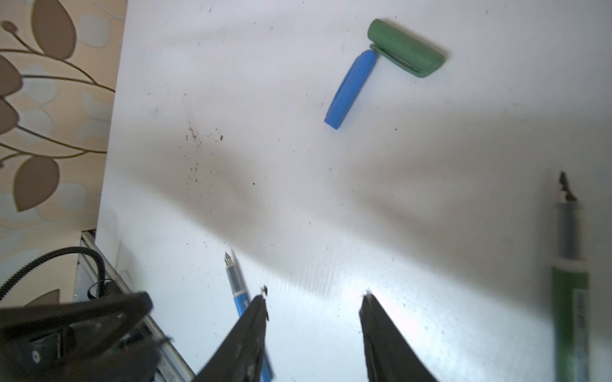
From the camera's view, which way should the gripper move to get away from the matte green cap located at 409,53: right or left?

left

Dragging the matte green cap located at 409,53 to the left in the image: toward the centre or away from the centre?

toward the centre

